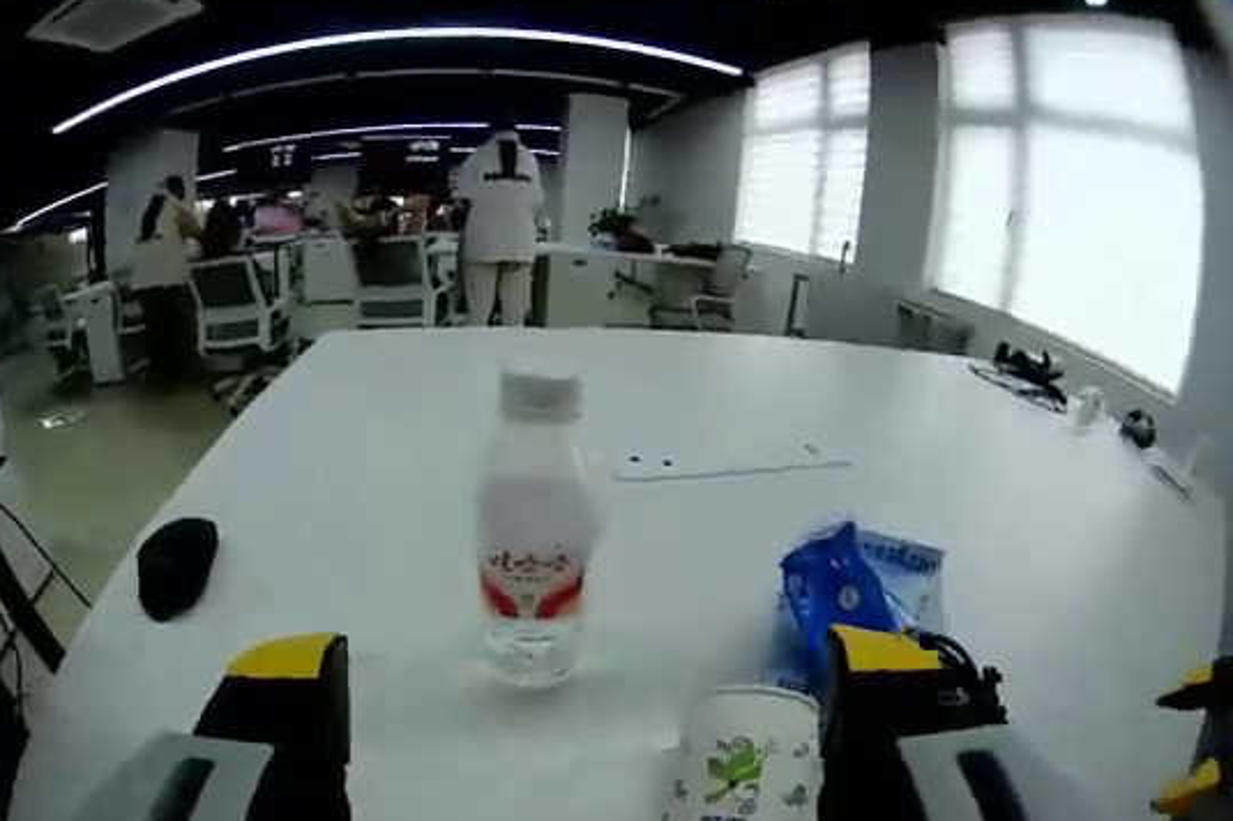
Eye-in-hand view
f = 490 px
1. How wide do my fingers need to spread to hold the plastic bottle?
roughly 5.1 centimeters
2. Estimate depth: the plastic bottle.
roughly 18.9 centimeters
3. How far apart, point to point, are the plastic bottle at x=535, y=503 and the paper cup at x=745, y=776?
roughly 13.8 centimeters
